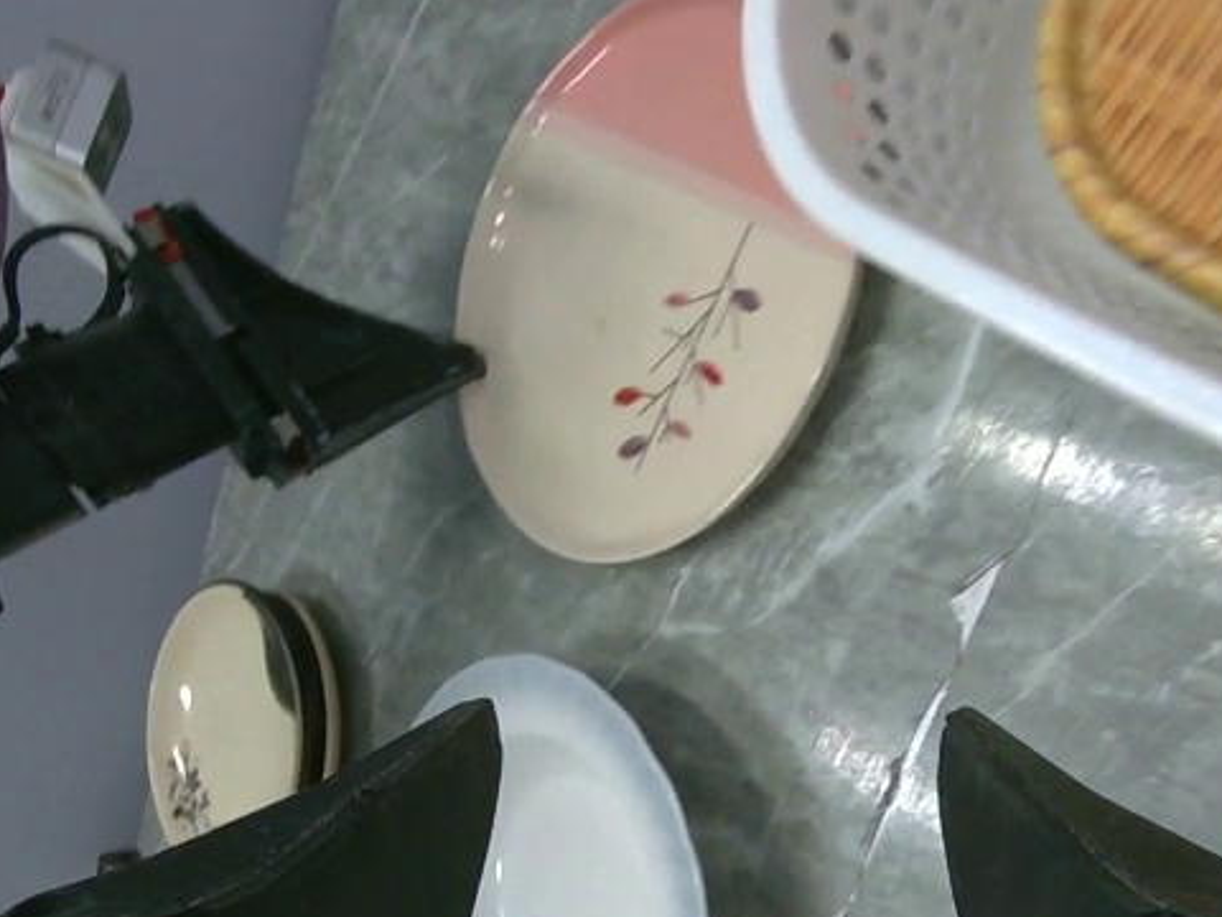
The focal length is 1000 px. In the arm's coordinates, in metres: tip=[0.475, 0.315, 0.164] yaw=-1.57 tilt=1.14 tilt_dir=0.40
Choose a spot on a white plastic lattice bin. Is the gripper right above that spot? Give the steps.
White plastic lattice bin: at (894, 110)
Spot straight below the gripper: (1097, 726)
Gap right in the image ≈ -0.022 m
Gap up in the image ≈ 0.153 m
Image right, in the arm's axes = (cos(yaw), sin(yaw)) = (cos(-1.57), sin(-1.57)) = (0.001, -1.000)
Image up, in the arm's axes = (-sin(yaw), cos(yaw)) = (1.000, 0.001)
Move = gap right × image right + gap up × image up = -0.022 × (0.001, -1.000) + 0.153 × (1.000, 0.001) = (0.153, 0.022) m
Goal = tip + move = (0.475, 0.315) + (0.153, 0.022) = (0.628, 0.337) m
Length of the move = √(0.153² + 0.022²) = 0.155 m
Lined up (within 0.02 m)? 0.155 ≥ 0.02, so no
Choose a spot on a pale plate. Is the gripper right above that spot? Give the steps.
Pale plate: at (653, 301)
Spot straight below the gripper: (1097, 726)
Gap right in the image ≈ -0.155 m
Gap up in the image ≈ 0.155 m
Image right, in the arm's axes = (cos(yaw), sin(yaw)) = (cos(-1.57), sin(-1.57)) = (0.001, -1.000)
Image up, in the arm's axes = (-sin(yaw), cos(yaw)) = (1.000, 0.001)
Move = gap right × image right + gap up × image up = -0.155 × (0.001, -1.000) + 0.155 × (1.000, 0.001) = (0.155, 0.155) m
Goal = tip + move = (0.475, 0.315) + (0.155, 0.155) = (0.630, 0.470) m
Length of the move = √(0.155² + 0.155²) = 0.219 m
Lined up (within 0.02 m)? 0.219 ≥ 0.02, so no
